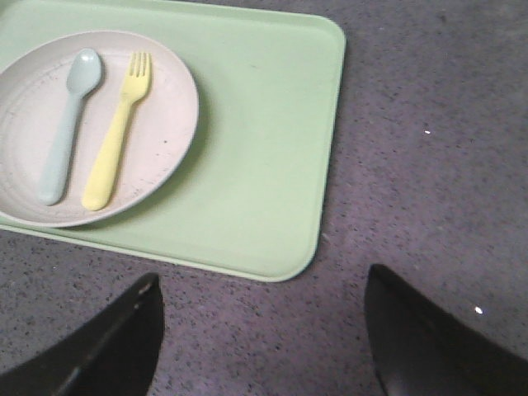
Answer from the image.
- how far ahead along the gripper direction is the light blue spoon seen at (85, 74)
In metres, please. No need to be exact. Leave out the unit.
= 0.29
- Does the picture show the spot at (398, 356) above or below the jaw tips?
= Below.
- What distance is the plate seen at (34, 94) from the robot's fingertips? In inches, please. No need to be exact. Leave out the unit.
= 14
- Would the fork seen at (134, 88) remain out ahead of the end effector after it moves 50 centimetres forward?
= No.
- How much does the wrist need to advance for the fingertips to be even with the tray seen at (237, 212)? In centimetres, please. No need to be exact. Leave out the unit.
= 20
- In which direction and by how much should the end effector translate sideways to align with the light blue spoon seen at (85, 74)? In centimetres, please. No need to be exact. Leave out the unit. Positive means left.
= 17
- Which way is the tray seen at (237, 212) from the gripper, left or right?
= left
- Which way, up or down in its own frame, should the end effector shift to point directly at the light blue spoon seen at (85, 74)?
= up
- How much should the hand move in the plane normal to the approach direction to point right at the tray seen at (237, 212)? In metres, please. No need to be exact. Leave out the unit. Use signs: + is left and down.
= [0.02, 0.06]
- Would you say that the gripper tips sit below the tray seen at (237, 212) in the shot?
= Yes.
